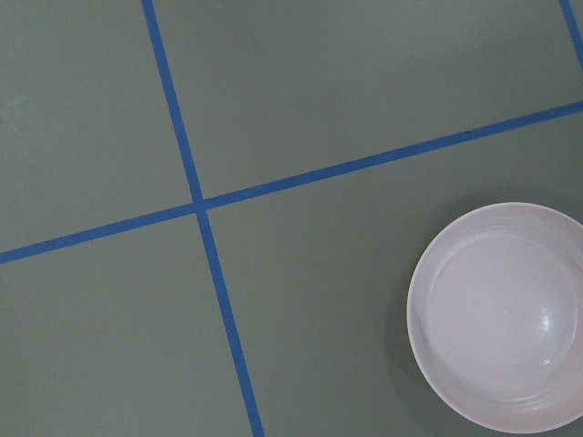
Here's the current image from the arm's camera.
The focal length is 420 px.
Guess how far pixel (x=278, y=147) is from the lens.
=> around 16.2 inches
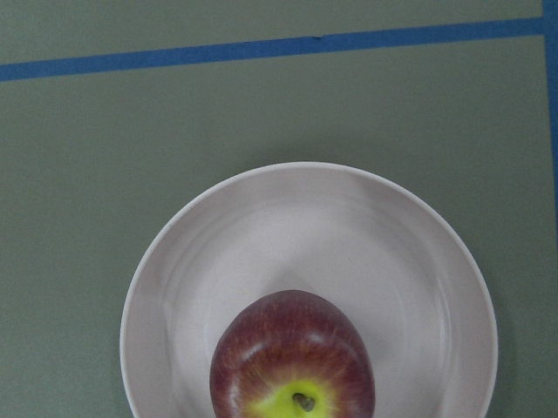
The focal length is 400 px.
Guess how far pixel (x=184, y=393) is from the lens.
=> around 9.1 inches
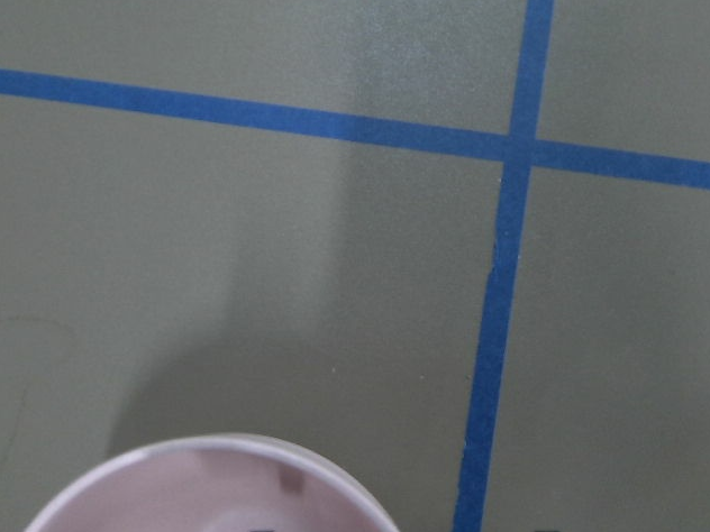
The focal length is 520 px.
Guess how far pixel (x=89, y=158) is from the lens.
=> around 7.9 inches
